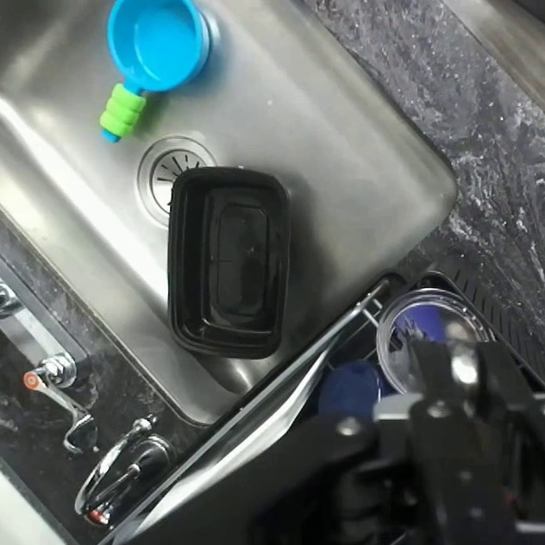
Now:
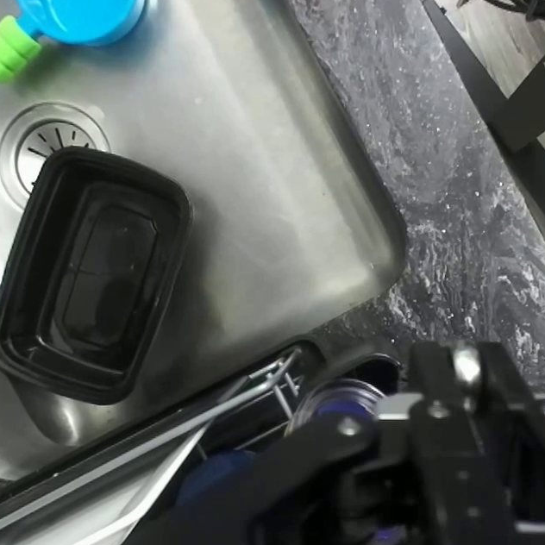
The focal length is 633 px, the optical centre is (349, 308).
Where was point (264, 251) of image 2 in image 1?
[352, 208]
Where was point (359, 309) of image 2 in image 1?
[429, 237]
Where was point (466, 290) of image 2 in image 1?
[511, 199]
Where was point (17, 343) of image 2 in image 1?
[191, 327]
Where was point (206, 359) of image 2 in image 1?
[329, 303]
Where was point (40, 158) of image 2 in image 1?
[167, 183]
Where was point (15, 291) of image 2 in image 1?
[179, 290]
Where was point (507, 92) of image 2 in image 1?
out of view
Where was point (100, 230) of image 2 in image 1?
[225, 226]
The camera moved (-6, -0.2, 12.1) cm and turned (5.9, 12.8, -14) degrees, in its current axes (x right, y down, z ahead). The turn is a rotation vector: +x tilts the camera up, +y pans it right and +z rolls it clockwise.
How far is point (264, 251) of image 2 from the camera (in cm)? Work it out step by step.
Same point in image 1: (352, 208)
Lens distortion: small
With the camera's turn undone = (352, 208) rotated by (-5.9, -12.8, 14) degrees = (227, 259)
Disparity in x = 227 - 264 = -37 px
Pixels from centre = 227 - 349 = -122 px
Depth = (focal length * move right - pixels from centre * move ahead) / disparity = (633 * (-6) - (-122) * 12.1) / (-37) = (-3798 - (-1476.2)) / (-37) = -2321.8 / (-37) = 62.8 cm
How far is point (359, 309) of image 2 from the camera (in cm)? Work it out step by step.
Same point in image 1: (429, 237)
Lens distortion: small
With the camera's turn undone = (429, 237) rotated by (-5.9, -12.8, 14) degrees = (295, 306)
Disparity in x = 295 - 359 = -64 px
Pixels from centre = 295 - 349 = -54 px
Depth = (focal length * move right - pixels from centre * move ahead) / disparity = (633 * (-6) - (-54) * 12.1) / (-64) = (-3798 - (-653.4)) / (-64) = -3144.6 / (-64) = 49.1 cm
